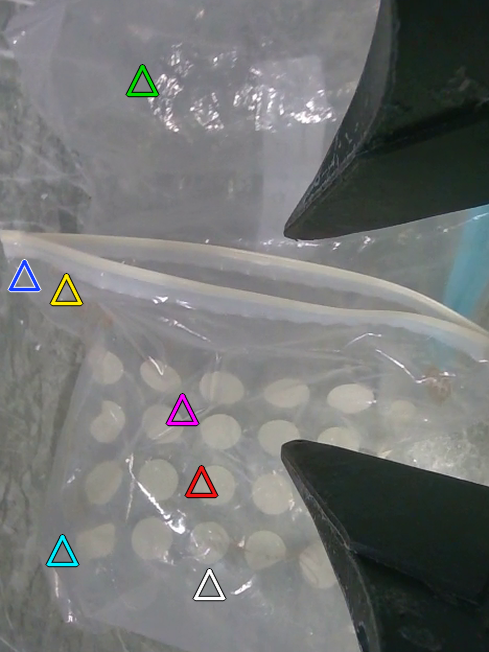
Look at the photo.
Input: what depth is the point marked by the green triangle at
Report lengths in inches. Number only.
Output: 11.4
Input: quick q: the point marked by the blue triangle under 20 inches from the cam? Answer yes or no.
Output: yes
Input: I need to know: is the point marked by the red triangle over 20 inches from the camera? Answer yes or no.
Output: no
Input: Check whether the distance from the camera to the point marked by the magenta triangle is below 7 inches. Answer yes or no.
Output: no
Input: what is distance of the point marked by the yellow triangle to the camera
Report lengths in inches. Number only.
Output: 11.8
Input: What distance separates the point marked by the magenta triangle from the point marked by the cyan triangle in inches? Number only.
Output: 5.7
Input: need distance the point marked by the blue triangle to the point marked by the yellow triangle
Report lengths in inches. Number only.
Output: 1.4
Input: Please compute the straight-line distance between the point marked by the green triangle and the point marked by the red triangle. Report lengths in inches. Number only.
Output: 11.4
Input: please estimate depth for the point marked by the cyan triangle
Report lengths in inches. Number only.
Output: 12.1
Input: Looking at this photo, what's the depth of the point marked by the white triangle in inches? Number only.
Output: 11.6
